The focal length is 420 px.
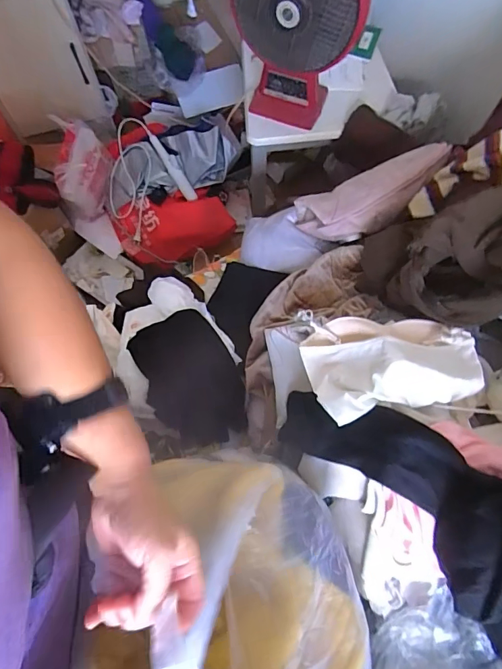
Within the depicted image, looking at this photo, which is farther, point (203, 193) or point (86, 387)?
point (203, 193)

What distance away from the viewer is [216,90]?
4.642ft

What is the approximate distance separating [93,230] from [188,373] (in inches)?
31.52

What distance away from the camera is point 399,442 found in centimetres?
54.8

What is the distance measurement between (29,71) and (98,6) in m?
0.295

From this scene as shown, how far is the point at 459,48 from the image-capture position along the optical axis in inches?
47.61

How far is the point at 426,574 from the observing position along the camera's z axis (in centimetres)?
57.3

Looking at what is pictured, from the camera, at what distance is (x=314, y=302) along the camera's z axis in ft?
2.546

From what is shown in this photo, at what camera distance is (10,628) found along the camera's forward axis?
22.9cm

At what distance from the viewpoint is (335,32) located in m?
0.890

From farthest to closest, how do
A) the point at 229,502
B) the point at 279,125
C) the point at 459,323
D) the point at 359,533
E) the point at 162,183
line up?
the point at 162,183, the point at 279,125, the point at 459,323, the point at 359,533, the point at 229,502

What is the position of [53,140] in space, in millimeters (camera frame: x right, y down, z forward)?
(-647, -636, 1376)

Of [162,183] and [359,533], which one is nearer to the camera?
[359,533]

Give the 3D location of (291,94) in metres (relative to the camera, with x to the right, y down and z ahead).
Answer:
(0.098, -0.584, 1.021)

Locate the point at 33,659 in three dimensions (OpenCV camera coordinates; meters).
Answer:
(-0.194, 0.291, 0.375)

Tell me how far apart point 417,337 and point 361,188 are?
0.350 metres

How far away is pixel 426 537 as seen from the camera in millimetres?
551

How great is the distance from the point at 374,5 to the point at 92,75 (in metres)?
0.833

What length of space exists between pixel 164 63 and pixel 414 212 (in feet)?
3.524

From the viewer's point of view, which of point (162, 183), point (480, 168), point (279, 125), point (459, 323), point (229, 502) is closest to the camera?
point (229, 502)

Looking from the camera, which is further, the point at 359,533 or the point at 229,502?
the point at 359,533

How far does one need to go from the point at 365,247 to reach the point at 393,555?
50.0cm

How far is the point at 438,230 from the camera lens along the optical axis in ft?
2.147
